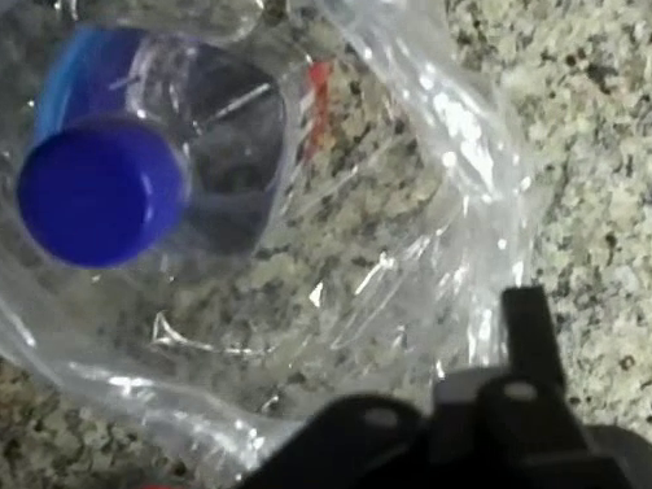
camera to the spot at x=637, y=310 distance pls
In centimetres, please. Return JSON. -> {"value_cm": 38.6}
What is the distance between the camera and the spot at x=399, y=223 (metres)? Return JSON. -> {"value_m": 0.388}
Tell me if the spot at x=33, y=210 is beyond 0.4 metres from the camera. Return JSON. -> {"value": false}
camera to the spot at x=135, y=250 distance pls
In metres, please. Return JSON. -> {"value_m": 0.211}
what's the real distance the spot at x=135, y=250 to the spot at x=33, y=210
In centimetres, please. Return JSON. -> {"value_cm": 2.2}
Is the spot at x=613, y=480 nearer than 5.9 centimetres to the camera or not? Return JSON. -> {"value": false}
